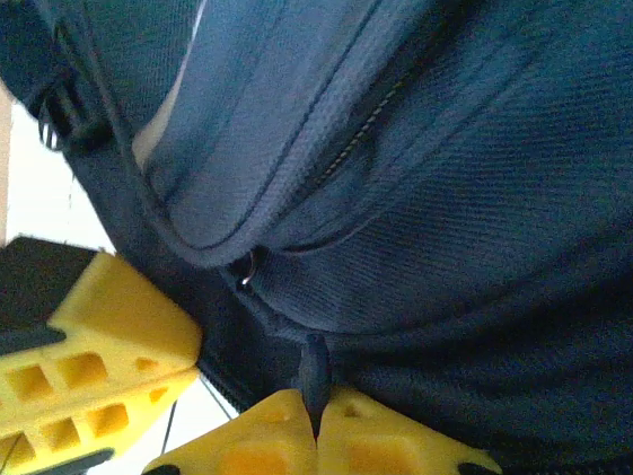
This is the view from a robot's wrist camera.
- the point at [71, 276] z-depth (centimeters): 12
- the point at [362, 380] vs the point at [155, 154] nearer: point at [362, 380]
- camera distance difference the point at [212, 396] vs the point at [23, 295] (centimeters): 10
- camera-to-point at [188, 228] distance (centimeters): 11
